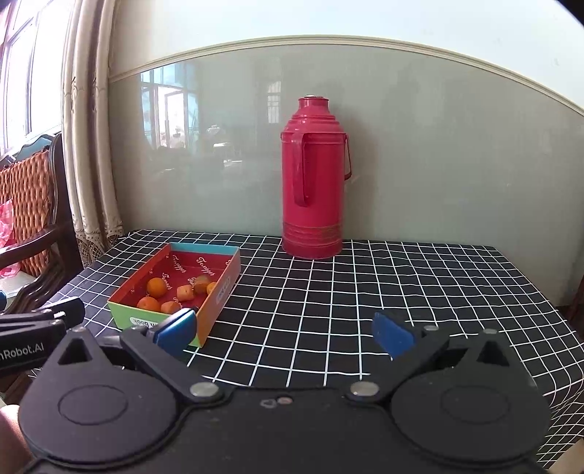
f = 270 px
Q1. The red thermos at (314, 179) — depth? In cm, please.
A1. 54.7 cm

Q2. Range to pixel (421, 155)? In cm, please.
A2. 62.0 cm

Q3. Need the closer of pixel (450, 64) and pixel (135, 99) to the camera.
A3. pixel (450, 64)

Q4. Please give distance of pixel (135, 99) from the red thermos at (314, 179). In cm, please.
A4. 64.7 cm

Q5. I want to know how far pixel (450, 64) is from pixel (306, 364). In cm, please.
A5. 78.7 cm

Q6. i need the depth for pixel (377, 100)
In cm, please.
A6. 58.7 cm

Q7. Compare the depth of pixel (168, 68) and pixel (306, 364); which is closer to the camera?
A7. pixel (306, 364)

